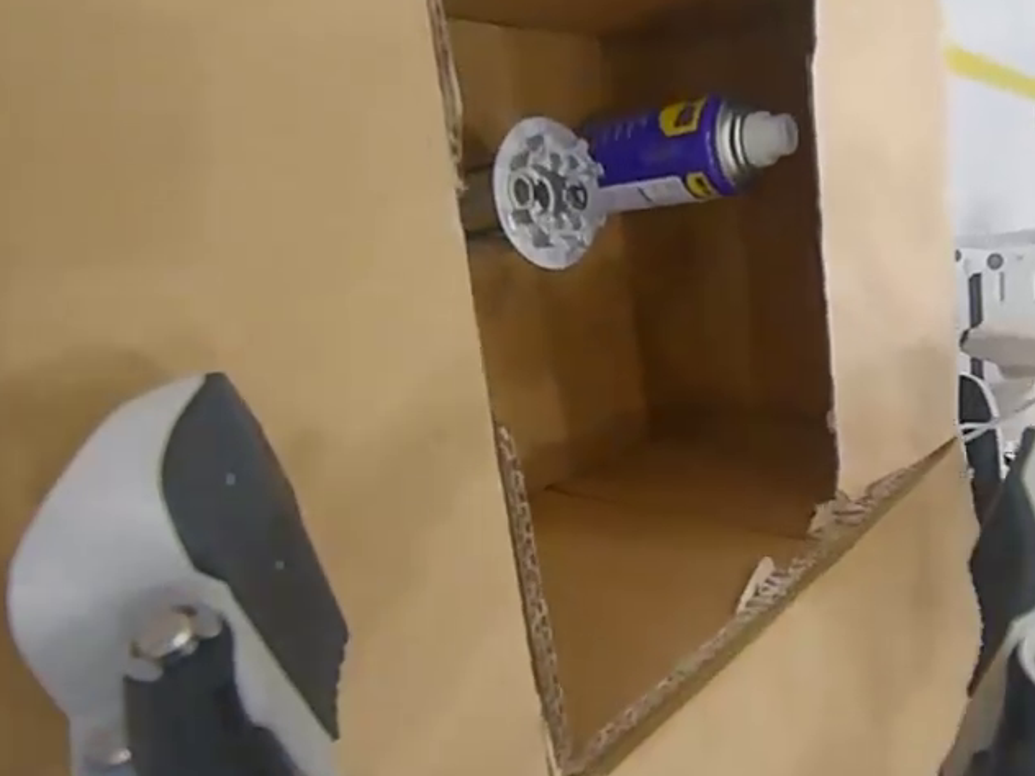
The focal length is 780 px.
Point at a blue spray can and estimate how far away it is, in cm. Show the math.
Position in the image: (688, 149)
Endpoints: (683, 100), (707, 200)
Size in the image = √((707 − 683)² + (200 − 100)²) = 103 px
Actual size ≈ 4.4 cm
Depth = focal length × actual size ÷ size in the image = 780 × 4.4 ÷ 103 = 33.3 cm
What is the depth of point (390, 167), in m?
0.14
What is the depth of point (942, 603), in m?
0.36
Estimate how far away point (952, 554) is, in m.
0.38
